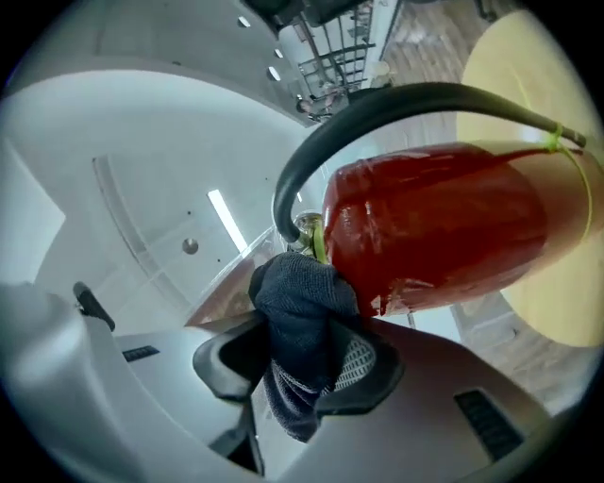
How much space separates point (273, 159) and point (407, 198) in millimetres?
5836

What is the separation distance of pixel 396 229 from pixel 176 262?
275.9 centimetres

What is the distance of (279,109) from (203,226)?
303.9 cm

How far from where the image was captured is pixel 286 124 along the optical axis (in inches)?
137.63

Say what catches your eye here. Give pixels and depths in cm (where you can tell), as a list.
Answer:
- cloth [302,321]: 8.1 cm
- hose [377,102]
- extinguisher [444,226]

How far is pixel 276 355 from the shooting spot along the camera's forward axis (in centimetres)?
8.4

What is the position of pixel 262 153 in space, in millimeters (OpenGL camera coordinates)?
(-1298, 3014, -4492)

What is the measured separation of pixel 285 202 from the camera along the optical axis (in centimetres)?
9.2

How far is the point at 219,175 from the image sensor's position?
2926 mm

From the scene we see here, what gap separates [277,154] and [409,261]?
19.734ft

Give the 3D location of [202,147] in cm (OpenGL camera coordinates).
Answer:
(-213.9, 201.2, -245.8)

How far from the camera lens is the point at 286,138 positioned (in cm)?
473.2

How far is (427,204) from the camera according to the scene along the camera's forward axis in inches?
2.50

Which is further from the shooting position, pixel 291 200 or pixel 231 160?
pixel 231 160

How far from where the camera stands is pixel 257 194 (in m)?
4.205

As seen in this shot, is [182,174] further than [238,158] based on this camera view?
No

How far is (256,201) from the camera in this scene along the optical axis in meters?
4.131

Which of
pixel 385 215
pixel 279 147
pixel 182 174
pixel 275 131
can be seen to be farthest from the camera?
pixel 279 147
